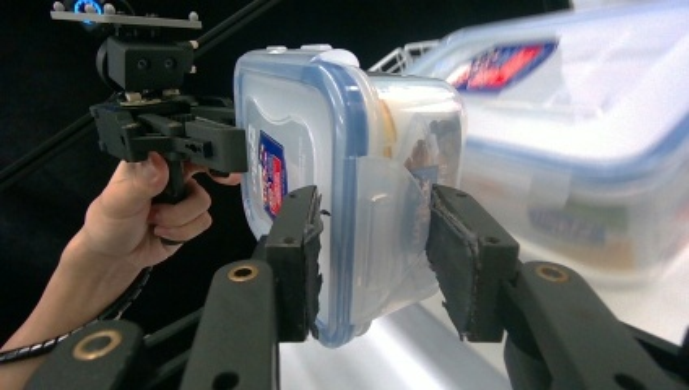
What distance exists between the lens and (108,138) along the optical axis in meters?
0.21

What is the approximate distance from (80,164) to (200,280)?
0.57m

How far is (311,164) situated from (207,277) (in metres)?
1.36

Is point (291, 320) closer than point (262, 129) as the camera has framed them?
Yes

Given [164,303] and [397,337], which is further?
[164,303]

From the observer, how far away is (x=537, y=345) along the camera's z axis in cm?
6.3

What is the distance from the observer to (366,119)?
9.4 centimetres

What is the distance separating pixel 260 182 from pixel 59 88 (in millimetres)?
1083

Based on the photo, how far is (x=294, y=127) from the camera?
0.450ft

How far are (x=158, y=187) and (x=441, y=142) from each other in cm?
18.0

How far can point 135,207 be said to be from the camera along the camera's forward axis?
0.23 m

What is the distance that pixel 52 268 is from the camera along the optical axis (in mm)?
1043

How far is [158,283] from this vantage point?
1278mm

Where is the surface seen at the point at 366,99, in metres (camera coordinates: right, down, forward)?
(0.006, -0.026, 0.096)

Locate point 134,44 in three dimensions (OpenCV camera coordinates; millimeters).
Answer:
(-129, -92, 215)

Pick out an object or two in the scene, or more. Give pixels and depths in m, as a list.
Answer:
- small container (342,153): 0.095 m

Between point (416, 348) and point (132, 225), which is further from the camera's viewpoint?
point (416, 348)

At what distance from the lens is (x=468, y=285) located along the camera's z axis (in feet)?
0.25
